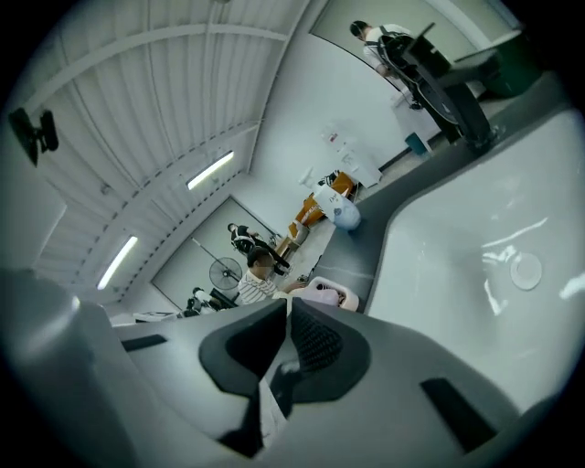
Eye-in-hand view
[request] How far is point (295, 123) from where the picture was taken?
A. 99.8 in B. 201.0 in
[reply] A.
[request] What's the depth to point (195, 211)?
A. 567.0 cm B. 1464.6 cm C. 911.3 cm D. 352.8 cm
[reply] D.
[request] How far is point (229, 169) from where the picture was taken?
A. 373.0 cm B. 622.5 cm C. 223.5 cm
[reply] A.
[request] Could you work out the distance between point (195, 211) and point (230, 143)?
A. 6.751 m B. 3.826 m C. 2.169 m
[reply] C.
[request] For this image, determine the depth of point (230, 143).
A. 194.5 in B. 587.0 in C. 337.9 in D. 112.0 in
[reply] D.
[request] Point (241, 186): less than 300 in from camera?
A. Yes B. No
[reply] A.
